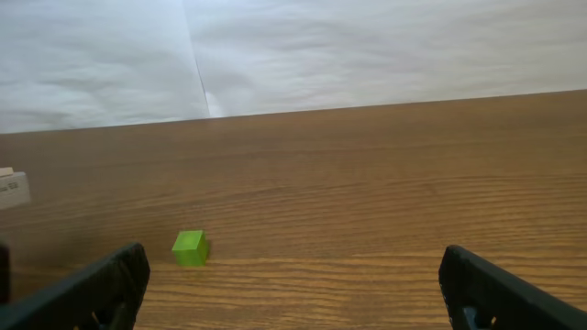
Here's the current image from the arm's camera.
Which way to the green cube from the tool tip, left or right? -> left
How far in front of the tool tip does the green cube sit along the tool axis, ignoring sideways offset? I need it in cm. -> 13.4 centimetres
